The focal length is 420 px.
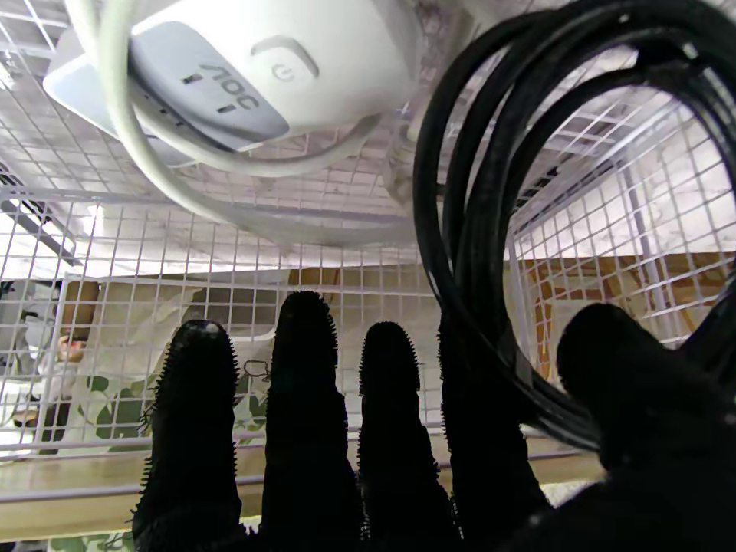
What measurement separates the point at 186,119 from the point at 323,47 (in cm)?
5.6

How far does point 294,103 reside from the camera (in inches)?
4.91

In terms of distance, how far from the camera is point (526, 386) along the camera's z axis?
9.5 centimetres

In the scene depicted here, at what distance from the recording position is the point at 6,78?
7.98 inches

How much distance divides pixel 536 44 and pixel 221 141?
0.333 feet

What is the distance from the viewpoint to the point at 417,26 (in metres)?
0.109

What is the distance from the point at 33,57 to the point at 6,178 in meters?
0.121

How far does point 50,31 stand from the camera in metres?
0.176

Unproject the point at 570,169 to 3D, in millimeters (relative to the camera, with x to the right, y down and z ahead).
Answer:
(137, -72, 272)

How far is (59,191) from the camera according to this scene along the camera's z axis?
0.979 feet

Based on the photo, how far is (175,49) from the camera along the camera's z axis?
113 millimetres

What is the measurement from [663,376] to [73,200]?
0.353 metres

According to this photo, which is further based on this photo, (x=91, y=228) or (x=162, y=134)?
(x=91, y=228)

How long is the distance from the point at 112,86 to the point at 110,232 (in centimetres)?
29.3

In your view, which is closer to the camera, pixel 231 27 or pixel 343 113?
pixel 231 27

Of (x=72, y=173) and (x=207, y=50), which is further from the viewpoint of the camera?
(x=72, y=173)

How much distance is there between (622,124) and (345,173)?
0.557ft

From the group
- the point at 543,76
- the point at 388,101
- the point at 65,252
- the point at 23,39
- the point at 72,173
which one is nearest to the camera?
the point at 543,76

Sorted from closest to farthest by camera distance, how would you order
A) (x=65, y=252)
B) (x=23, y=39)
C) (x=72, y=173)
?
1. (x=23, y=39)
2. (x=72, y=173)
3. (x=65, y=252)

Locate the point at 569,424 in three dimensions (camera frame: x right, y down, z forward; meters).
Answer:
(0.047, 0.035, 0.093)

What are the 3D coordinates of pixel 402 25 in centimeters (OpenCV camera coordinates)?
(0.9, -6.1, 10.2)

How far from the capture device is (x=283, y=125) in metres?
0.134

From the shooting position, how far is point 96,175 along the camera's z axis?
28.2 centimetres
